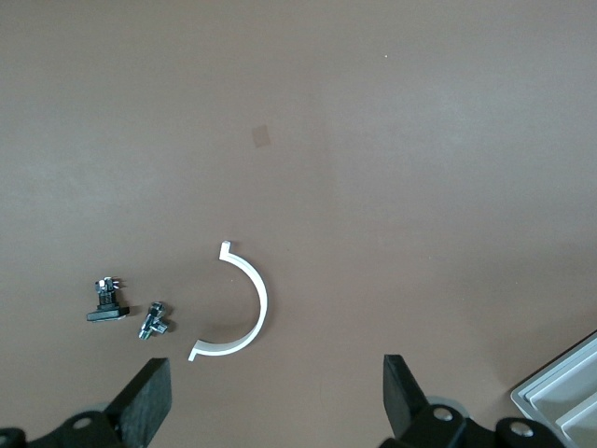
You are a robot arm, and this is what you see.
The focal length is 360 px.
How far away from the viewer does the spot at <74, 423> sit? Answer in inches. 4.0 in
what is distance of the spot at <248, 41> to the camera
Answer in inches. 20.2 in
How far does the camera sit from the spot at <312, 389>? Answer in inches. 22.5 in
For the log: distance between the spot at <390, 178> and the spot at <23, 309>? Answer in inches. 23.7 in
How much distance separates the camera from the spot at <23, 309>? Answer in inches. 22.1 in
Camera-to-spot at <313, 69> range? Answer in inches. 20.3 in
The spot at <40, 368> — depth? Answer in inches. 22.6 in
